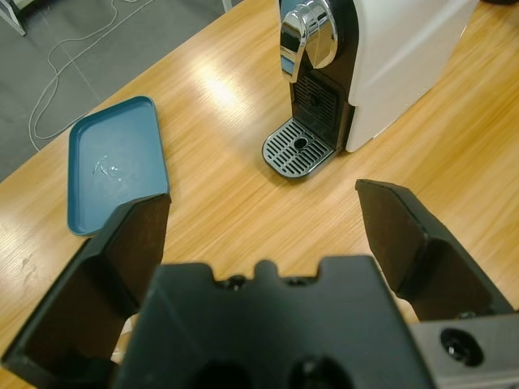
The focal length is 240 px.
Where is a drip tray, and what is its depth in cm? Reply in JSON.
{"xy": [294, 151], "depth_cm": 33.1}
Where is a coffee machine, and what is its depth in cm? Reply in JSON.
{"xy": [361, 60], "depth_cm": 19.4}
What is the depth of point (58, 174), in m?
0.43
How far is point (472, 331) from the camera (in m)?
0.05
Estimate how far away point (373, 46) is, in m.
0.19
